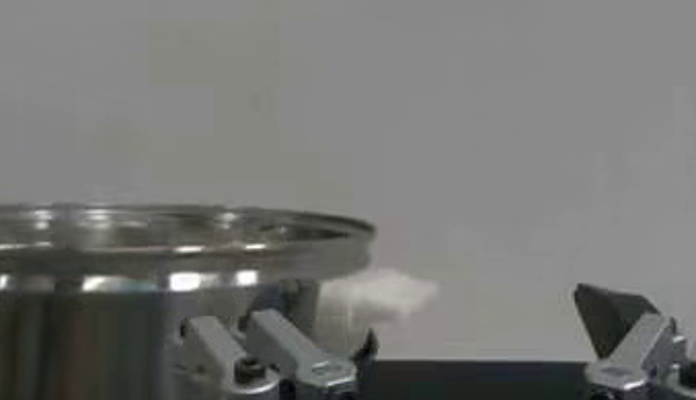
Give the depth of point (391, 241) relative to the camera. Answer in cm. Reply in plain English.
The estimated depth of point (391, 241) from the camera is 65.4 cm.

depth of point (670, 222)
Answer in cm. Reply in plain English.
The estimated depth of point (670, 222) from the camera is 55.4 cm.

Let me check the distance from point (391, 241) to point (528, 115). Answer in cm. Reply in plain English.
Taking depth into account, point (391, 241) and point (528, 115) are 17.6 cm apart.

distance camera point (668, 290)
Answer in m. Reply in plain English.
From the lens, point (668, 290) is about 0.557 m away.

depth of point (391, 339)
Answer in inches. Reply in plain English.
Point (391, 339) appears at a camera distance of 26.2 in.

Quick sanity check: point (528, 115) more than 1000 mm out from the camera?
No.

